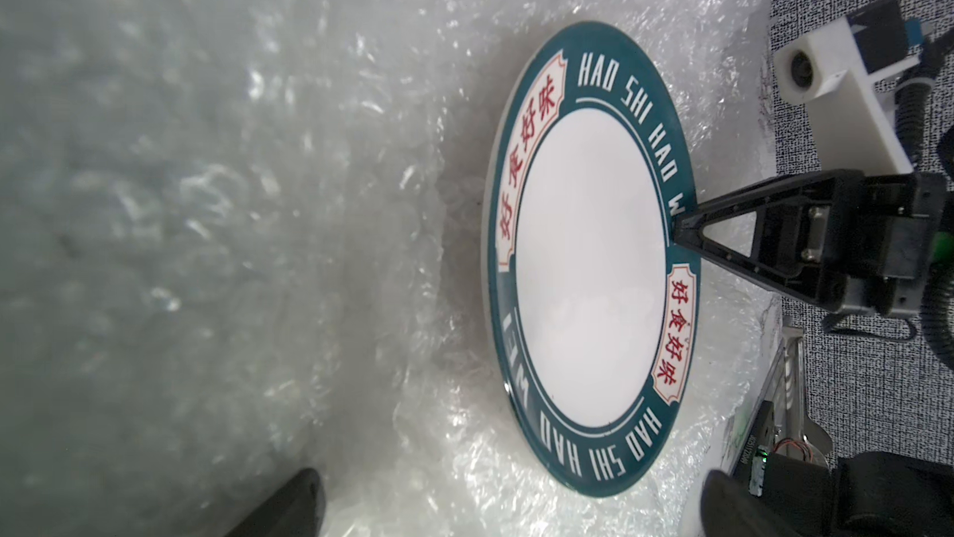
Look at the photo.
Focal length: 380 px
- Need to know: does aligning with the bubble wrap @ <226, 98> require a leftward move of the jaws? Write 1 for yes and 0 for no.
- 1
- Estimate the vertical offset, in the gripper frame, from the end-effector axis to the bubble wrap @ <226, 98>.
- 8 centimeters up
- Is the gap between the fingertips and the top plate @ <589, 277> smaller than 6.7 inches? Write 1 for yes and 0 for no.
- 1
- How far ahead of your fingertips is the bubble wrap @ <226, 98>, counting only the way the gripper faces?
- 2 centimeters
